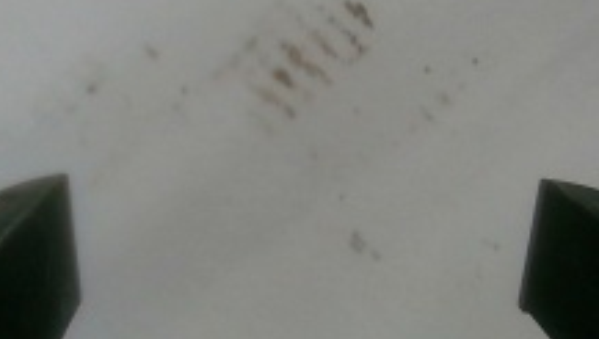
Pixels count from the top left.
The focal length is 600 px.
[request] What depth would a depth sensor at the camera report for the spot at pixel [374, 97], in cm? Roughly is fine.
[reply] Approximately 27 centimetres
[request] Guess how far the spot at pixel [594, 141] is from the lens. Give it in cm. Roughly is fine.
[reply] Approximately 28 centimetres
[request] Estimate the distance between the camera and the spot at pixel [6, 166]. Give it in cm. Roughly is fine.
[reply] Approximately 26 centimetres
[request] Distance between the spot at pixel [420, 282] and the spot at pixel [9, 172] please
Give it in cm. Roughly is fine.
[reply] Approximately 19 centimetres
